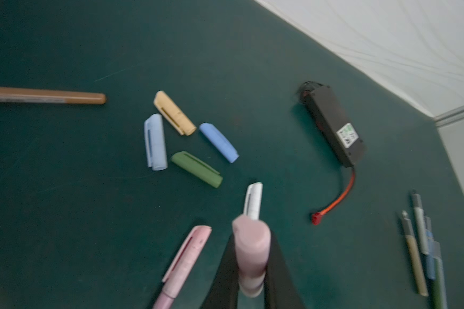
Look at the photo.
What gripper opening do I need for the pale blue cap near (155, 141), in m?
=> 0.019 meters
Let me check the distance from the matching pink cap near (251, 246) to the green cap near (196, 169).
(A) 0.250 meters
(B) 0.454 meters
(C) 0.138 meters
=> C
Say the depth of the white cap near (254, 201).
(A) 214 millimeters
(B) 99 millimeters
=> A
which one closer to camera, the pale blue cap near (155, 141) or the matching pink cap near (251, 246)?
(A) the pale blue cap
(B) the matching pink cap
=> B
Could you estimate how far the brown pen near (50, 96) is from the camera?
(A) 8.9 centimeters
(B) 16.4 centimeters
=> B
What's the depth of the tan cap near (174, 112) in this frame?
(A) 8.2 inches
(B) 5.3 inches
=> A
